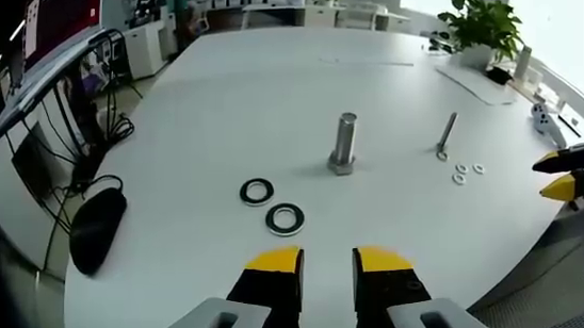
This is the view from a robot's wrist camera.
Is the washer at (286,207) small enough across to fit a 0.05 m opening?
yes
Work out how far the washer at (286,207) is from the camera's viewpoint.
21.4 cm
